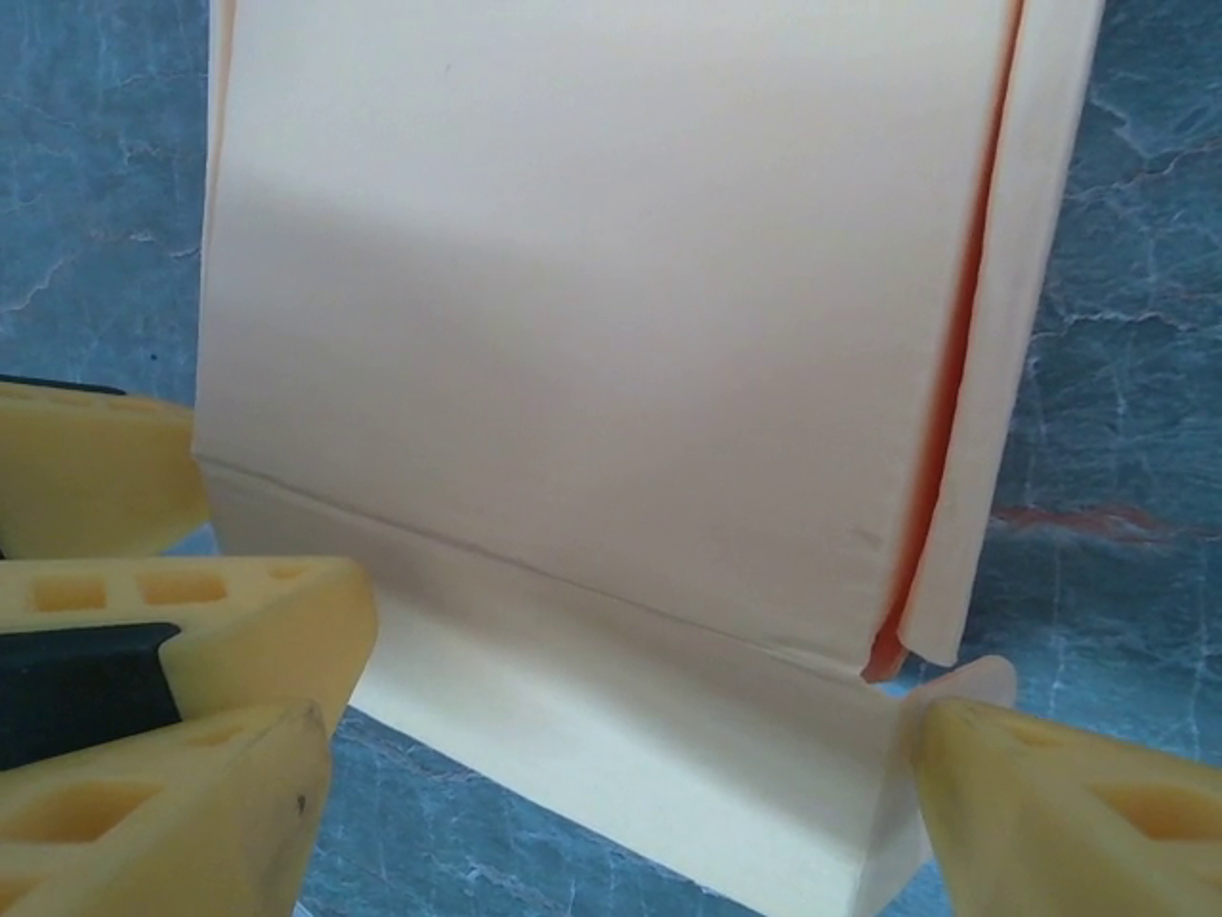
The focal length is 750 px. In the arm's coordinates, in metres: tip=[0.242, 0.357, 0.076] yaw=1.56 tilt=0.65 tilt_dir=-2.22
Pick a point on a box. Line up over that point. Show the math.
Box: pixel (611, 306)
Where the gripper would land: (676, 692)
Offset right in the picture ≈ -0.012 m
Offset up in the picture ≈ 0.055 m
Picture right, in the arm's axes = (cos(yaw), sin(yaw)) = (cos(1.56), sin(1.56)) = (0.011, 1.000)
Picture up, in the arm's axes = (-sin(yaw), cos(yaw)) = (-1.000, 0.011)
Move = offset right · picture right + offset up · picture up = -0.012 · (0.011, 1.000) + 0.055 · (-1.000, 0.011) = (-0.055, -0.011) m
Target = tip + move = (0.242, 0.357) + (-0.055, -0.011) = (0.187, 0.346) m
Length of the move = √((-0.055)² + (-0.011)²) = 0.056 m
Lined up to begin with (within 0.02 m)? 0.056 ≥ 0.02, so no
